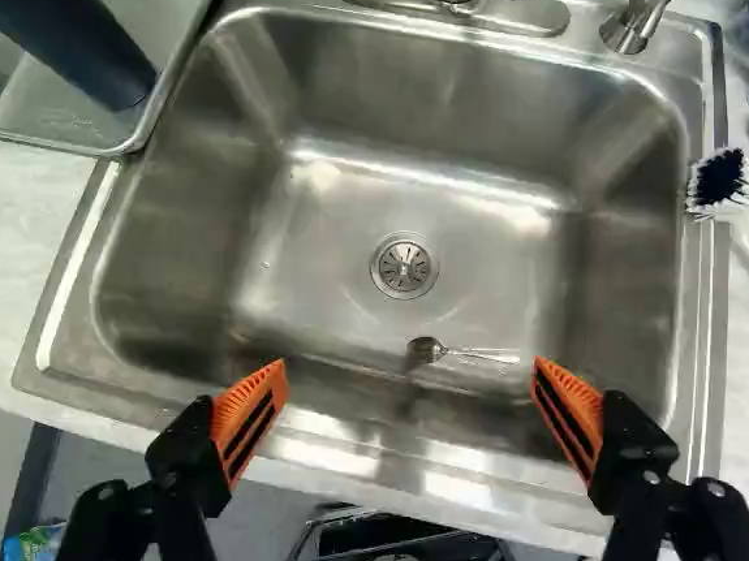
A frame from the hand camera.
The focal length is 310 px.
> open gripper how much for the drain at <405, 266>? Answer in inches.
4.1 inches.
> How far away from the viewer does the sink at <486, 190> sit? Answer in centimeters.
51.0 centimeters.
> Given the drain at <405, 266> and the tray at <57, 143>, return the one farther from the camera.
The drain.
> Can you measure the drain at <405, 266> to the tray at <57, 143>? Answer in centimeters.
42.3 centimeters.
